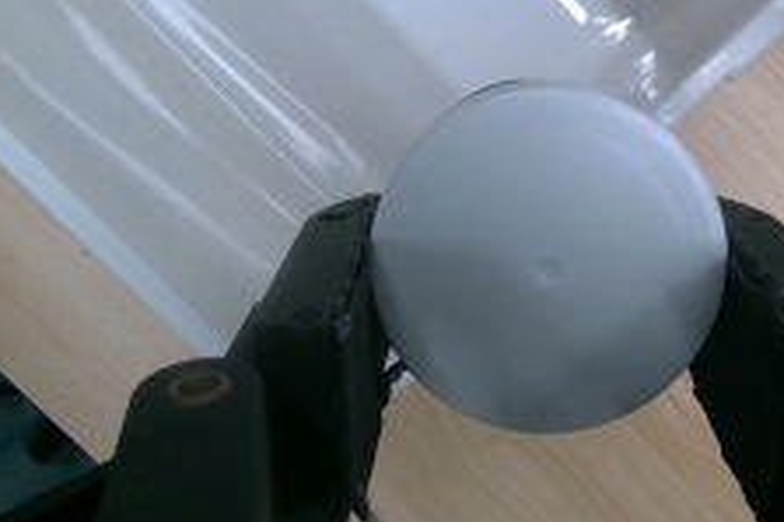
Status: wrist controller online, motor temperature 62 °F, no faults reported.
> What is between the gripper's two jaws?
The gripper has a round, grey-white lid-like object between its jaws.
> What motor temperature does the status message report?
62 °F
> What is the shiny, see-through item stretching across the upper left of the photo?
It looks like a sheet or bag of clear plastic.
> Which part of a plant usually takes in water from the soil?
The roots
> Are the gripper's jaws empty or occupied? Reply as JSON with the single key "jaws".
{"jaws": "occupied"}
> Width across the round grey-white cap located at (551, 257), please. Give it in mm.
Close to 41 mm.
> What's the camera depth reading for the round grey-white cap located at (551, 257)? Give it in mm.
I'd say 88 mm.
